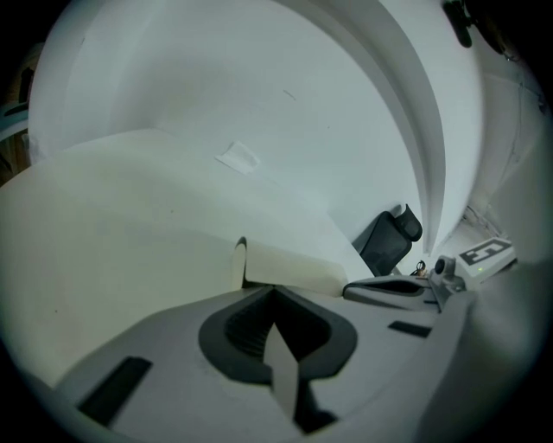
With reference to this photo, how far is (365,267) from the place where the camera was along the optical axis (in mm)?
372

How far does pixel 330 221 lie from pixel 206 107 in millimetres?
615

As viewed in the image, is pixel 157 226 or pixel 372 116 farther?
pixel 372 116

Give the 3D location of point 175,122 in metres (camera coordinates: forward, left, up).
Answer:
(0.284, 0.309, 0.306)

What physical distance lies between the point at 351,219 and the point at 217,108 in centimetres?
79.9

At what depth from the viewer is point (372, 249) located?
77.8cm

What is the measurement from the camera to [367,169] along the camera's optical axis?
51.2 centimetres

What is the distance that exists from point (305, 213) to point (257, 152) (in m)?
0.259

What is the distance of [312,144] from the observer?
418mm

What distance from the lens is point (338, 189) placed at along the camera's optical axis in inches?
21.85

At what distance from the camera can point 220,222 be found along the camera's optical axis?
172 mm

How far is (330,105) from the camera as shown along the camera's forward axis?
0.337 meters

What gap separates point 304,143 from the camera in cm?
41.0

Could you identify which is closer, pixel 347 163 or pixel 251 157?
pixel 251 157

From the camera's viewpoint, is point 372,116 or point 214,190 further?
point 372,116

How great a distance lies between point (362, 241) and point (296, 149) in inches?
32.84

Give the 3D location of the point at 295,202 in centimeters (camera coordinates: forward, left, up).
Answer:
(44.1, -6.8, 6.4)

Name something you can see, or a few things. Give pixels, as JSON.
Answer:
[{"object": "lid", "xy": [289, 264]}]
